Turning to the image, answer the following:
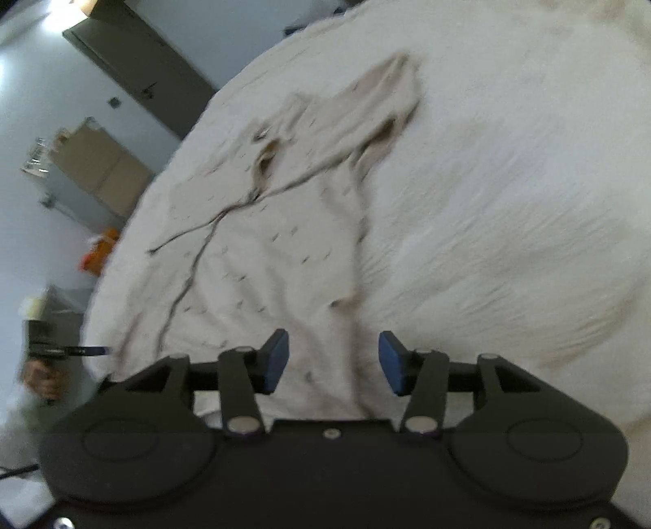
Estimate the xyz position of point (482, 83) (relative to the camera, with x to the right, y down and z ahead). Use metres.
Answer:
(0.157, -0.205, 0.241)

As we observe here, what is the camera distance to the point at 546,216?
0.150 m

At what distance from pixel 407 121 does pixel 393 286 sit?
0.621 ft

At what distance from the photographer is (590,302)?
4.50 inches

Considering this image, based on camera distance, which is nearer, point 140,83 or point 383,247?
point 383,247

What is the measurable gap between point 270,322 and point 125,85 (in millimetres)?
2941

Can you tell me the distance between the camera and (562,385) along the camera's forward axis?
107mm

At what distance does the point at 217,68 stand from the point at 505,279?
3.067 m

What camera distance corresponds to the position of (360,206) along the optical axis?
0.834 ft

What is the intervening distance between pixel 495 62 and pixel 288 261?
1.078 feet

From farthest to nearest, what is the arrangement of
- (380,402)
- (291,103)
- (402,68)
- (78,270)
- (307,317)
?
(78,270)
(291,103)
(402,68)
(307,317)
(380,402)

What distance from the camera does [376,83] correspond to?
0.363 meters

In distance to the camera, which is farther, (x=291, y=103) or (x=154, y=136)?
(x=154, y=136)

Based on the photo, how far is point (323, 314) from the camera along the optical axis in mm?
216

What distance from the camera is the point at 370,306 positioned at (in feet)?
0.653

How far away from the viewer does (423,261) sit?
0.622 feet

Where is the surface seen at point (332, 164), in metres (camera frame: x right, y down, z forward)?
(0.000, -0.126, 0.319)

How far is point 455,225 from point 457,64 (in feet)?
0.855

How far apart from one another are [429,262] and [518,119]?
0.156 metres

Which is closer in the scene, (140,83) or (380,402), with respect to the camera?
(380,402)

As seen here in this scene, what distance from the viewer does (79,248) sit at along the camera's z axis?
1560 millimetres

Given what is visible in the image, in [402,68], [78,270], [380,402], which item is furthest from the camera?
[78,270]

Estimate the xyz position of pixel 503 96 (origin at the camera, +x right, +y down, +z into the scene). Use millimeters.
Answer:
(161, -172, 215)
